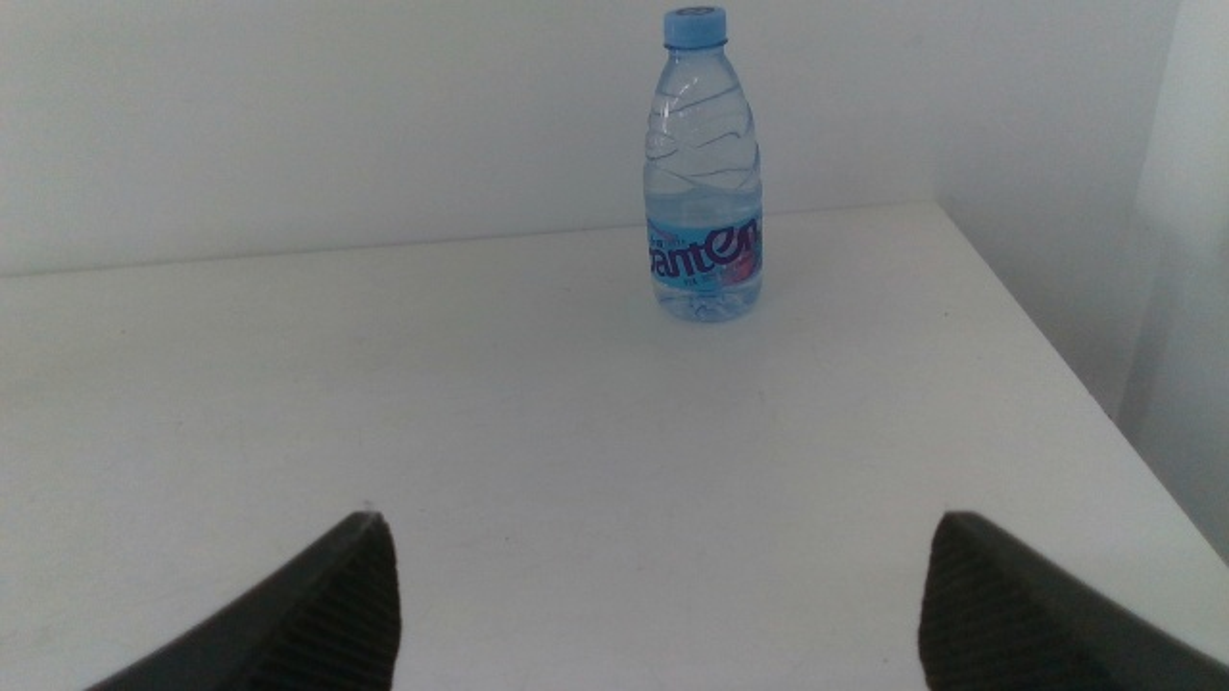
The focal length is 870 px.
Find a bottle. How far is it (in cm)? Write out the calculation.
Pixel: (701, 150)
Edge pixels: (646, 165), (757, 165)
Apparent size = 757 − 646 = 111 px
Real size ≈ 5.9 cm
Distance = focal length × real size ÷ apparent size = 870 × 5.9 ÷ 111 = 46.2 cm
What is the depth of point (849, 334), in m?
0.48
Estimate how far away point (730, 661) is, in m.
0.30
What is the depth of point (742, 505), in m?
0.36
